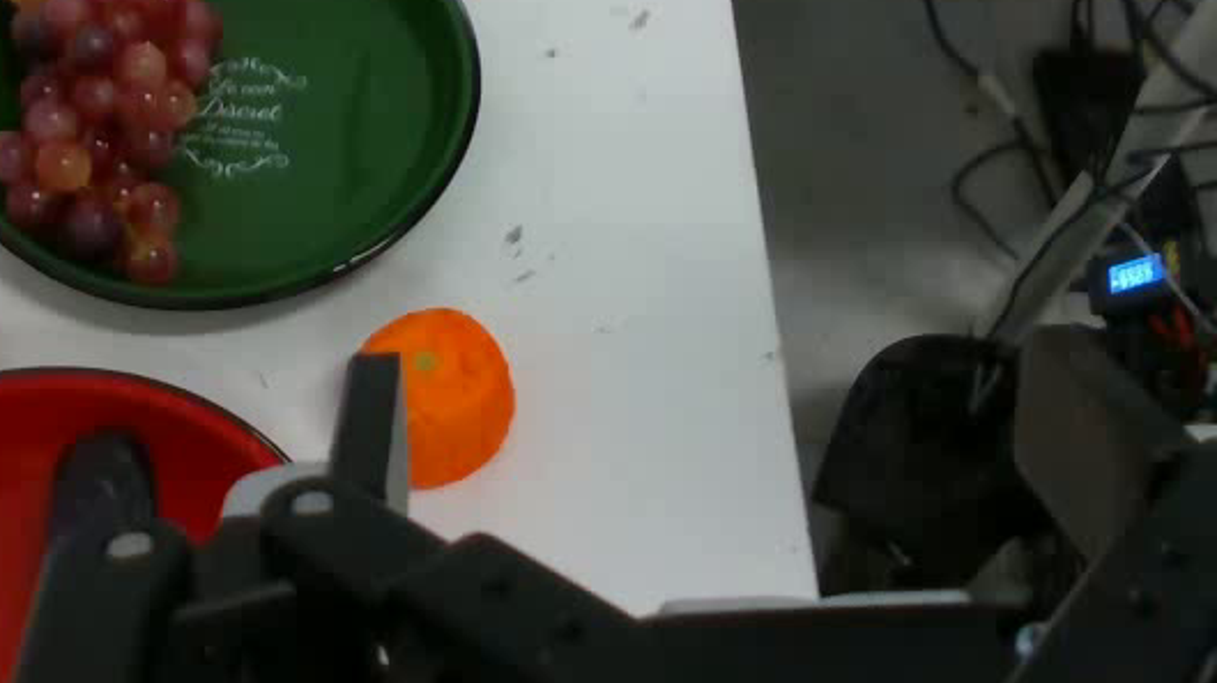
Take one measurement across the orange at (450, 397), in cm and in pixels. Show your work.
True span ≈ 6.2 cm
Edges: (419, 310), (476, 468)
Apparent span = √((476 - 419)² + (468 - 310)²) = 168 px
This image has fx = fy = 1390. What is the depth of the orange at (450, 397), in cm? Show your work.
Depth = focal length × true span / apparent span = 1390 × 6.2 / 168 = 51.3 cm
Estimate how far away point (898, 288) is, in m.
1.172
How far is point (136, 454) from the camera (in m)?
0.496
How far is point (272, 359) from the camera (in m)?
0.548
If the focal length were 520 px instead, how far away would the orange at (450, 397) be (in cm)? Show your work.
Depth = focal length × true span / apparent span = 520 × 6.2 / 168 = 19.2 cm
